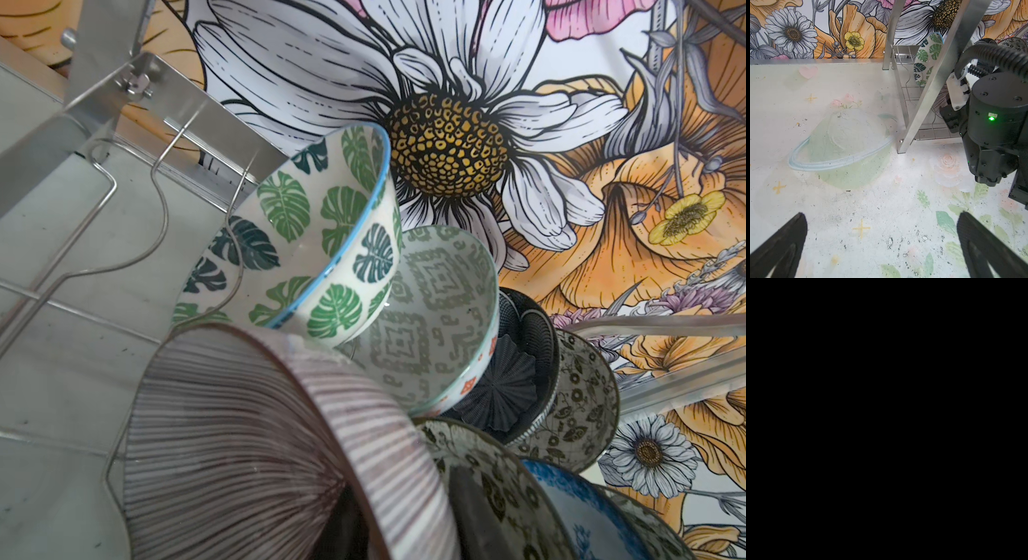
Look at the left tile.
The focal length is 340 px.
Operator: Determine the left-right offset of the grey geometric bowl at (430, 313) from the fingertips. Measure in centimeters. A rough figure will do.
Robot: 2 cm to the right
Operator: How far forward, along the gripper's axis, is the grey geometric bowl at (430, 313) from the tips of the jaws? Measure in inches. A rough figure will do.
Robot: 6 in
